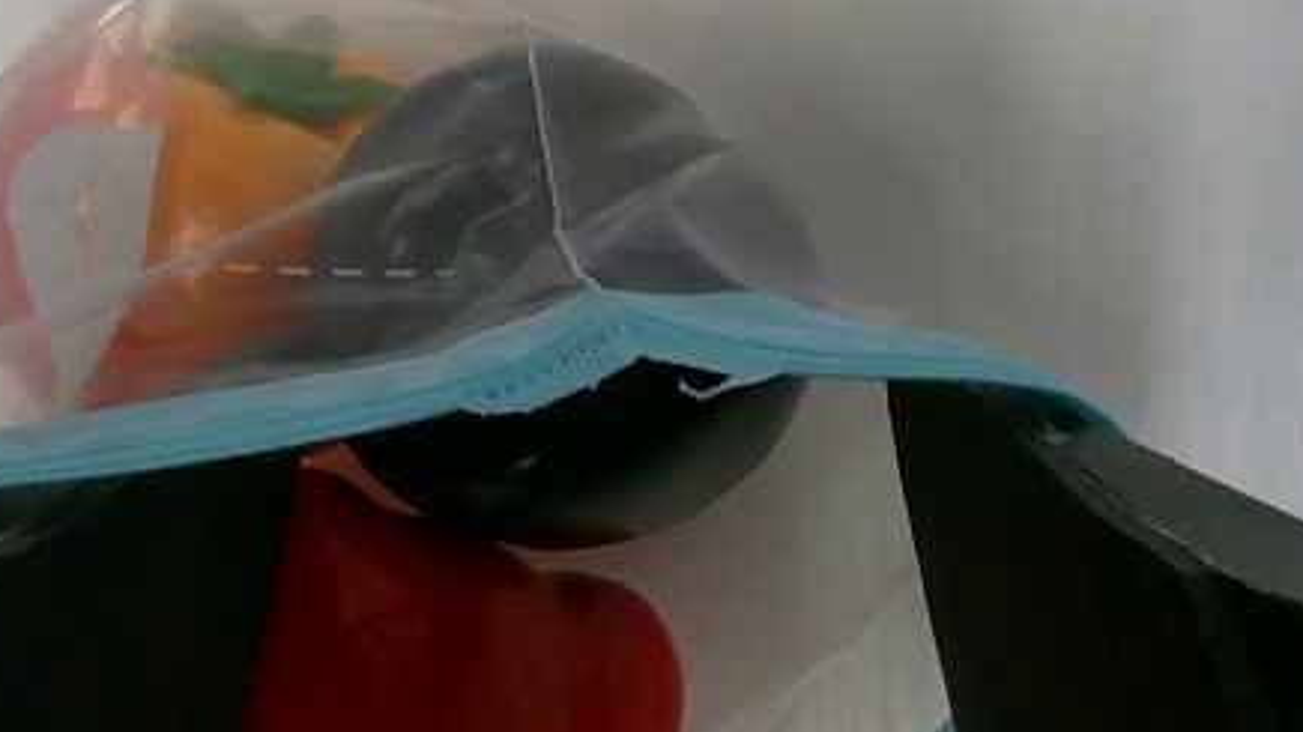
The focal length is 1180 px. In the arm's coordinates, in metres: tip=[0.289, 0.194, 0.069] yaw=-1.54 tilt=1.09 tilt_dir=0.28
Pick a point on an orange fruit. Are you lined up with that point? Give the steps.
Orange fruit: pixel (240, 186)
Going straight down, the gripper lands at: (595, 350)
Gap right in the image ≈ -0.042 m
Gap up in the image ≈ 0.021 m
Image right, in the arm's axes = (cos(yaw), sin(yaw)) = (cos(-1.54), sin(-1.54)) = (0.031, -1.000)
Image up, in the arm's axes = (-sin(yaw), cos(yaw)) = (1.000, 0.031)
Move = gap right * image right + gap up * image up = -0.042 * (0.031, -1.000) + 0.021 * (1.000, 0.031) = (0.020, 0.043) m
New position = tip + move = (0.289, 0.194) + (0.020, 0.043) = (0.309, 0.237) m
Length of the move = sqrt(0.020^2 + 0.043^2) = 0.047 m
Lined up (within 0.02 m)? 0.047 >= 0.02, so no
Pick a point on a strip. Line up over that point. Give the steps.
Strip: pixel (270, 410)
Going straight down, the gripper lands at: (595, 350)
Gap right in the image ≈ -0.007 m
Gap up in the image ≈ -0.007 m
Image right, in the arm's axes = (cos(yaw), sin(yaw)) = (cos(-1.54), sin(-1.54)) = (0.031, -1.000)
Image up, in the arm's axes = (-sin(yaw), cos(yaw)) = (1.000, 0.031)
Move = gap right * image right + gap up * image up = -0.007 * (0.031, -1.000) + (-0.007) * (1.000, 0.031) = (-0.007, 0.007) m
New position = tip + move = (0.289, 0.194) + (-0.007, 0.007) = (0.282, 0.201) m
Length of the move = sqrt((-0.007)^2 + 0.007^2) = 0.010 m
Already lined up (within 0.02 m)? 0.010 < 0.02, so yes
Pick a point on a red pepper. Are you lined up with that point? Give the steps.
Red pepper: pixel (452, 724)
Going straight down, the gripper lands at: (595, 350)
Gap right in the image ≈ -0.011 m
Gap up in the image ≈ -0.043 m
Image right, in the arm's axes = (cos(yaw), sin(yaw)) = (cos(-1.54), sin(-1.54)) = (0.031, -1.000)
Image up, in the arm's axes = (-sin(yaw), cos(yaw)) = (1.000, 0.031)
Move = gap right * image right + gap up * image up = -0.011 * (0.031, -1.000) + (-0.043) * (1.000, 0.031) = (-0.043, 0.010) m
New position = tip + move = (0.289, 0.194) + (-0.043, 0.010) = (0.246, 0.204) m
Length of the move = sqrt((-0.043)^2 + 0.010^2) = 0.044 m
Lined up (within 0.02 m)? 0.044 >= 0.02, so no
